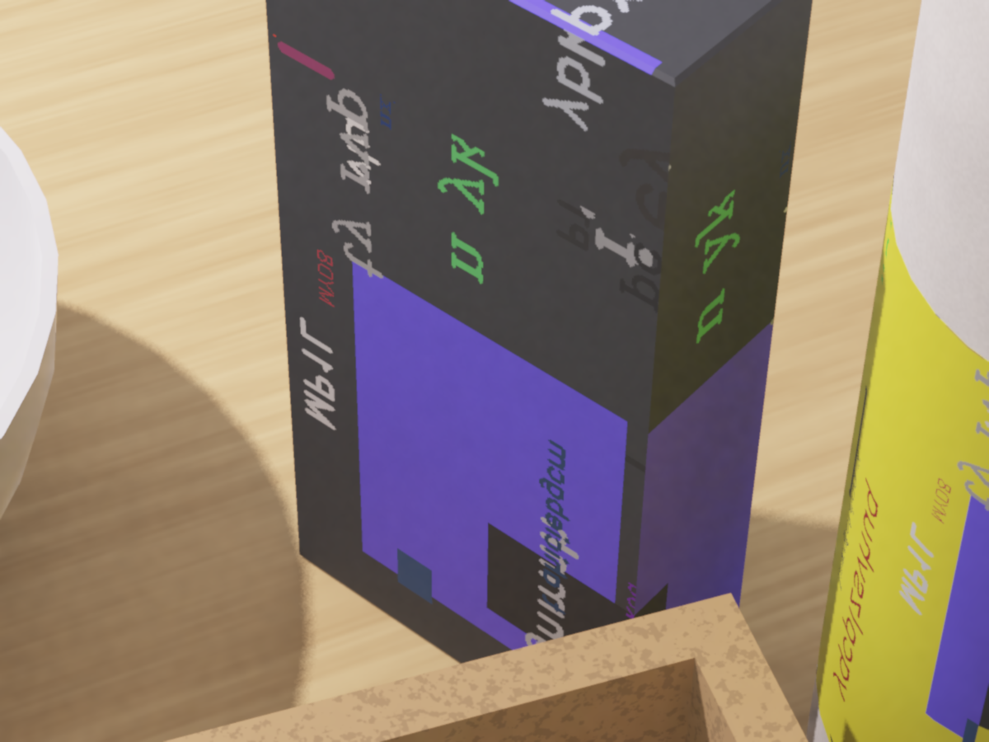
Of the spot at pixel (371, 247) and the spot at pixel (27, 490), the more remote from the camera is the spot at pixel (27, 490).
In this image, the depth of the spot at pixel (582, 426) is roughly 18.2 inches.
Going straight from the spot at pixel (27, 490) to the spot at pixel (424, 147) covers 6.4 inches.
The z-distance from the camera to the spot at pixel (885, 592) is 17.1 inches.
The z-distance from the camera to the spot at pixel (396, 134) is 17.8 inches.
